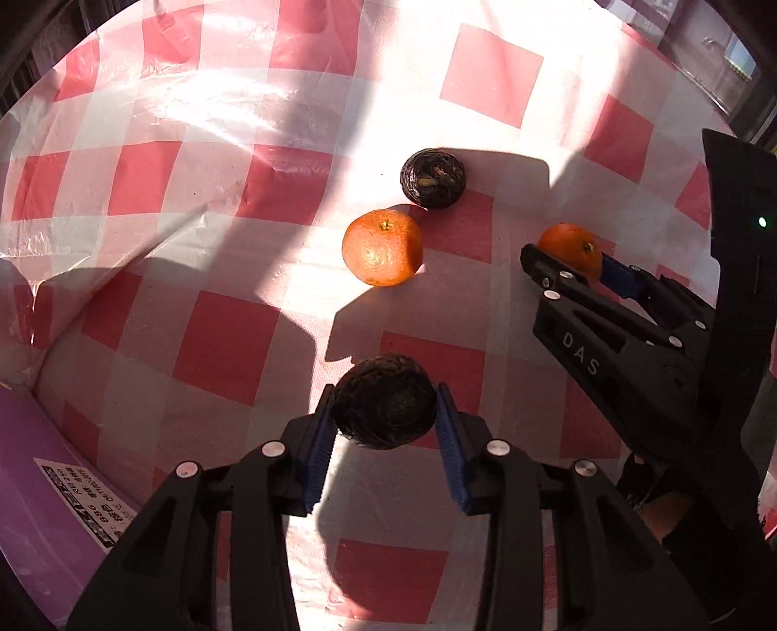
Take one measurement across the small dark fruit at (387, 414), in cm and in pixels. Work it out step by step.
Physical size ≈ 3.4 cm
Edge pixels: (368, 358), (398, 446)
Size in pixels = √((398 - 368)² + (446 - 358)²) = 93 px
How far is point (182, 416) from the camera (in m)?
0.131
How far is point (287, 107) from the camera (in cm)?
15.0
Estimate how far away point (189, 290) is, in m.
0.155
